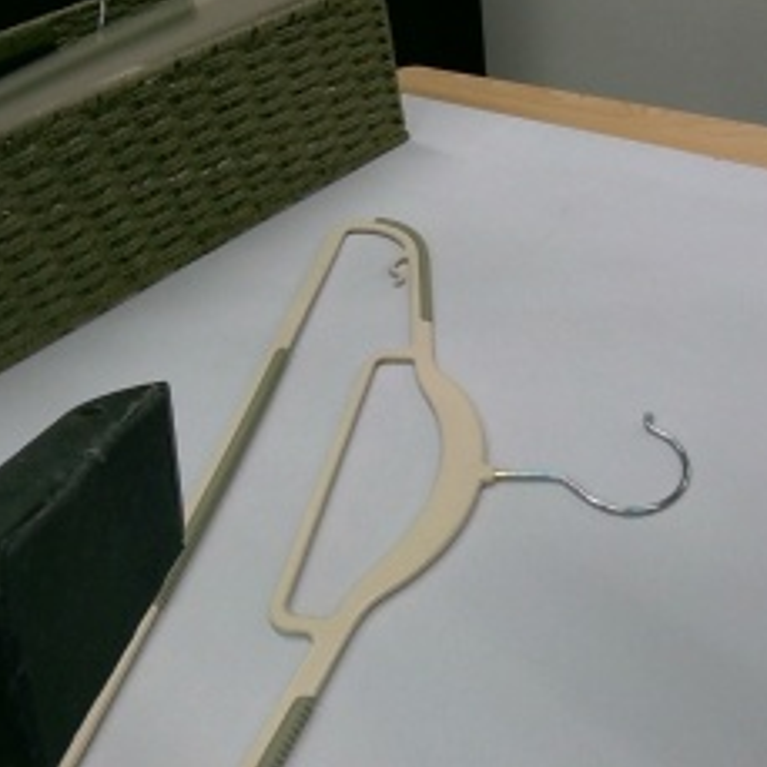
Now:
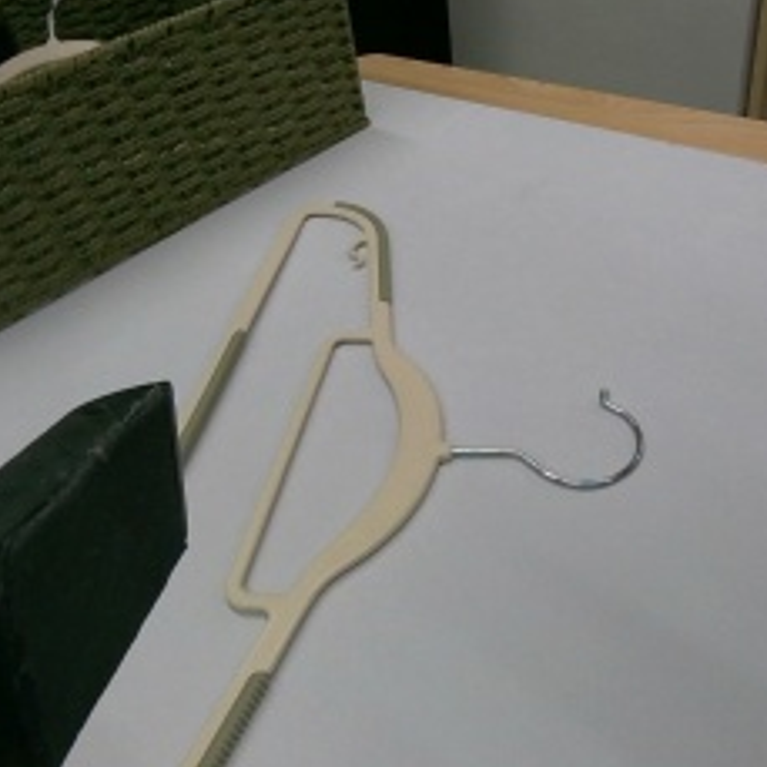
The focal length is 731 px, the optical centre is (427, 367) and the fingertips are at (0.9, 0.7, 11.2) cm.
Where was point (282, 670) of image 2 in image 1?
[326, 693]
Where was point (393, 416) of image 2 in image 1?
[435, 438]
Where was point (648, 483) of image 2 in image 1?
[694, 510]
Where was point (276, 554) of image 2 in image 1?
[319, 577]
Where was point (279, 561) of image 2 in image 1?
[322, 584]
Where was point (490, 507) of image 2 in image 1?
[534, 532]
